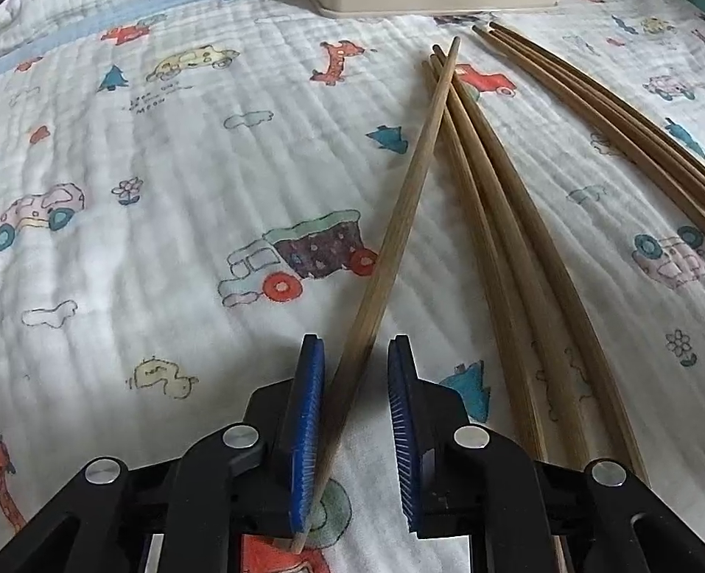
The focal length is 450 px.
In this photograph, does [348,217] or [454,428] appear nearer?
[454,428]

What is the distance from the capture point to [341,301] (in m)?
0.142

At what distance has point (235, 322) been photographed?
13.6 centimetres

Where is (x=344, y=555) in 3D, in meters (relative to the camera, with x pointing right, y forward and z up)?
(-0.002, 0.103, -0.070)

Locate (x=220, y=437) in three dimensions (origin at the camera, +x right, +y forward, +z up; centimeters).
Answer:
(-2.4, 7.9, -2.9)

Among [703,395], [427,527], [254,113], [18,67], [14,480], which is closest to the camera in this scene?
[427,527]

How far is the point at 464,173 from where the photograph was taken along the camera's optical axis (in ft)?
0.548

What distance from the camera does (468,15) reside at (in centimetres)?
25.2

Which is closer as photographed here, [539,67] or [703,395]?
[703,395]

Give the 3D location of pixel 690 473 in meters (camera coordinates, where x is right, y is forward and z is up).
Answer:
(0.112, 0.112, -0.067)

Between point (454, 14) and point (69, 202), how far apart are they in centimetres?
25.3

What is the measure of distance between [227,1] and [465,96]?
0.579 ft

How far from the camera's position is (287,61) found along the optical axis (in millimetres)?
210

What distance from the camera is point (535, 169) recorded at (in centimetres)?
17.9

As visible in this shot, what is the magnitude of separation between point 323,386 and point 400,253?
2.04 inches

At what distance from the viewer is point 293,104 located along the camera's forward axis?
0.190 m

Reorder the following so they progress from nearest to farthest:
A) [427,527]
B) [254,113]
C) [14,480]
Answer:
[427,527], [14,480], [254,113]

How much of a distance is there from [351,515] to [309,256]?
0.271ft

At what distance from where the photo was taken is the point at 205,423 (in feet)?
0.390

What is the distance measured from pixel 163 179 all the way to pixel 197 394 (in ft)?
0.289

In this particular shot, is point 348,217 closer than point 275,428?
No

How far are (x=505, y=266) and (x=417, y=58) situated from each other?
134 millimetres

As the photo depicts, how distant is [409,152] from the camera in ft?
0.585
